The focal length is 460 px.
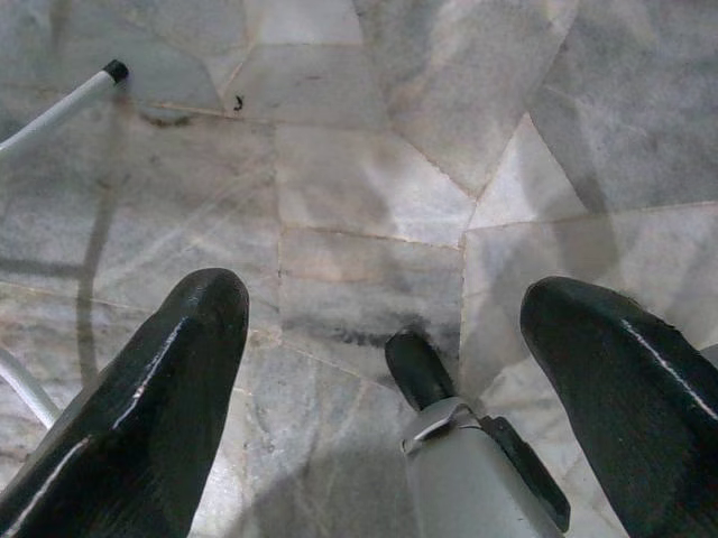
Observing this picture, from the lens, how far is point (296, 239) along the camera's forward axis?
0.667 m

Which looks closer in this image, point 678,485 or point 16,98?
point 678,485

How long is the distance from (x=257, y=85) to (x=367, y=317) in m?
0.386

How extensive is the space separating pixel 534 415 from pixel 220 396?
649mm

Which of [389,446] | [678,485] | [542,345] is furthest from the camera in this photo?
[389,446]

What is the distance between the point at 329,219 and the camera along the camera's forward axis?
668 millimetres

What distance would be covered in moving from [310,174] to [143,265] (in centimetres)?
28.1

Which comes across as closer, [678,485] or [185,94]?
[678,485]

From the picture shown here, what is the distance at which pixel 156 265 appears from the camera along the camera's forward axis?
0.668 metres

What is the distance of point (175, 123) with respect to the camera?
0.682 metres

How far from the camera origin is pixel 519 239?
2.172 ft

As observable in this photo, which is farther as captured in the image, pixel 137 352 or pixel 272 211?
pixel 272 211

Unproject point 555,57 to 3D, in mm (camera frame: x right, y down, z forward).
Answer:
(290, -317, 677)

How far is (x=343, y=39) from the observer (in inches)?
26.99

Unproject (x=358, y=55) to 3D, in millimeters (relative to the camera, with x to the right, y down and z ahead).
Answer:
(-6, -322, 683)

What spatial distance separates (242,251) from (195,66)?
0.294m

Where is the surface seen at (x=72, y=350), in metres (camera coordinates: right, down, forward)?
(-0.426, 0.119, 0.663)

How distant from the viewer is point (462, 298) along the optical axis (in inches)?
25.88

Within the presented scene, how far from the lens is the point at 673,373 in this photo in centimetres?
6.3

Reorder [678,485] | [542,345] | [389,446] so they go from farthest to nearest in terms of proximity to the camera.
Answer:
[389,446] → [542,345] → [678,485]

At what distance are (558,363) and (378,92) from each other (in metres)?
0.653

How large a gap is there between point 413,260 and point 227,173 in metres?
0.305

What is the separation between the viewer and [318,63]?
2.244 feet
